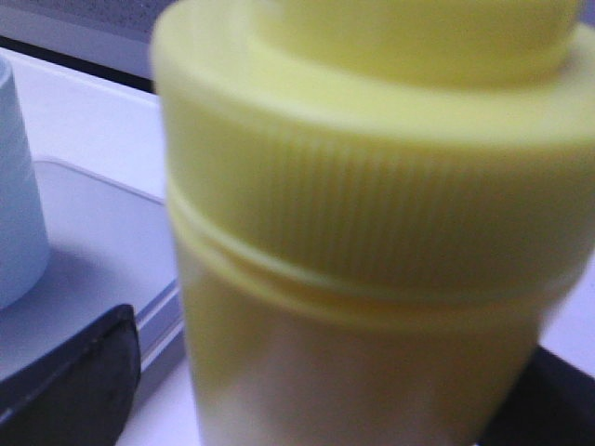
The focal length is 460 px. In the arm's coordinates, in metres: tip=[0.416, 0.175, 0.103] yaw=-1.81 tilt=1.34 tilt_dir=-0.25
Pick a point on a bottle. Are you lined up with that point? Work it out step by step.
Bottle: pixel (381, 160)
Going straight down, the gripper lands at: (306, 337)
Error right in the picture ≈ 0.016 m
Error up in the picture ≈ 0.017 m
Picture right, in the arm's axes = (cos(yaw), sin(yaw)) = (cos(-1.81), sin(-1.81)) = (-0.237, -0.972)
Picture up, in the arm's axes = (-sin(yaw), cos(yaw)) = (0.972, -0.237)
Move = error right · picture right + error up · picture up = 0.016 · (-0.237, -0.972) + 0.017 · (0.972, -0.237) = (0.013, -0.020) m
New position = tip + move = (0.416, 0.175) + (0.013, -0.020) = (0.429, 0.155) m
Length of the move = √(0.013² + (-0.020)²) = 0.024 m
Lined up (within 0.02 m)? 0.024 ≥ 0.02, so no
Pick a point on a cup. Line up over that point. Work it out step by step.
Cup: pixel (23, 237)
Going straight down, the gripper lands at: (306, 337)
Error right in the picture ≈ -0.101 m
Error up in the picture ≈ 0.055 m
Picture right, in the arm's axes = (cos(yaw), sin(yaw)) = (cos(-1.81), sin(-1.81)) = (-0.237, -0.972)
Picture up, in the arm's axes = (-sin(yaw), cos(yaw)) = (0.972, -0.237)
Move = error right · picture right + error up · picture up = -0.101 · (-0.237, -0.972) + 0.055 · (0.972, -0.237) = (0.077, 0.085) m
New position = tip + move = (0.416, 0.175) + (0.077, 0.085) = (0.493, 0.260) m
Length of the move = √(0.077² + 0.085²) = 0.115 m
Lined up before the move (within 0.02 m)? 0.115 ≥ 0.02, so no
